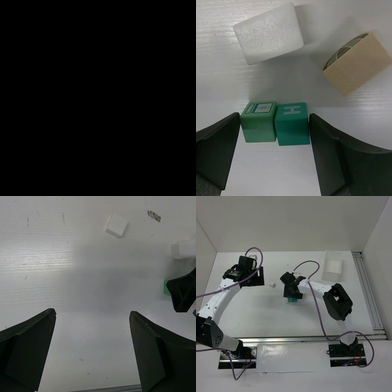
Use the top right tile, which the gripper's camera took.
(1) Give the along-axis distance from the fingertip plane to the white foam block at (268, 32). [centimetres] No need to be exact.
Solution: 2 cm
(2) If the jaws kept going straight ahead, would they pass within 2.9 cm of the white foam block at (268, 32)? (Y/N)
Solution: N
